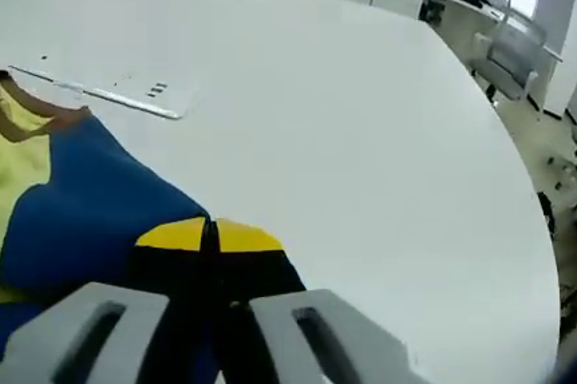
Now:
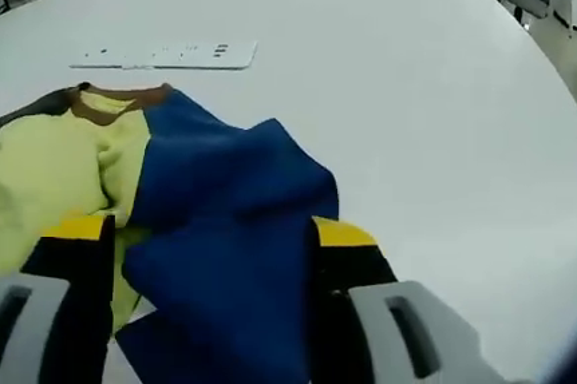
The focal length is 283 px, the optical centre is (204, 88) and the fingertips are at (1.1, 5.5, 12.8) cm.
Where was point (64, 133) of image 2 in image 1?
out of view
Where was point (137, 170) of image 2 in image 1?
[4, 226]
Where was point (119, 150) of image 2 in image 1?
out of view
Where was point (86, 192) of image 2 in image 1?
out of view
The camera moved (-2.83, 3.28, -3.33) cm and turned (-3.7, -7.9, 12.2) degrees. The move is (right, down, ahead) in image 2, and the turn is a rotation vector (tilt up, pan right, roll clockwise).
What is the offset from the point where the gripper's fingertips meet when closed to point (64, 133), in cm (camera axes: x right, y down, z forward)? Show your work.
Same point in image 1: out of view, so can't triangulate
Estimated depth ≈ 18.8 cm
Right of the camera ≈ -10.3 cm
Down from the camera ≈ 3.3 cm
From the fingertips = (right, down, depth) - fingertips = (-10.3, 3.3, 18.8) - (1.1, 5.5, 12.8) = (-11.4, -2.2, 6.0) cm
Would closing now pinch that exact spot? no
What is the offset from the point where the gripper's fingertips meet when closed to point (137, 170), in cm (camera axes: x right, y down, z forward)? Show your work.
Same point in image 1: (4, 226)
Lens distortion: too large to triangulate
Estimated depth ≈ 16.0 cm
Right of the camera ≈ -4.0 cm
Down from the camera ≈ 4.9 cm
From the fingertips = (right, down, depth) - fingertips = (-4.0, 4.9, 16.0) - (1.1, 5.5, 12.8) = (-5.1, -0.6, 3.2) cm
Would closing now pinch that exact spot? no
